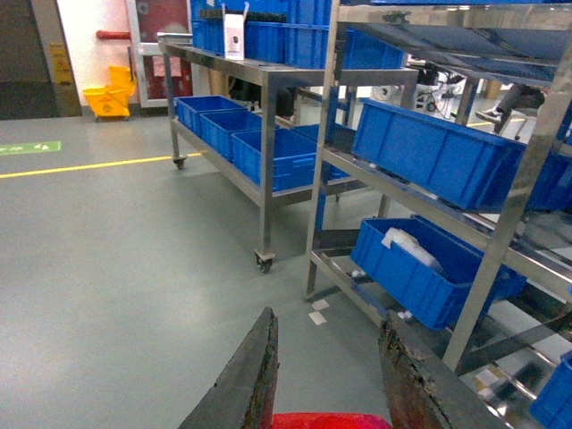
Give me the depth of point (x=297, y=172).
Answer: 1566mm
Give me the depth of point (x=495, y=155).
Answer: 783mm
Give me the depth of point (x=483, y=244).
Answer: 753mm
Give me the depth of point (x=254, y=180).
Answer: 1656mm
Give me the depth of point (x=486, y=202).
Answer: 853mm
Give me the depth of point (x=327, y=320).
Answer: 1449mm
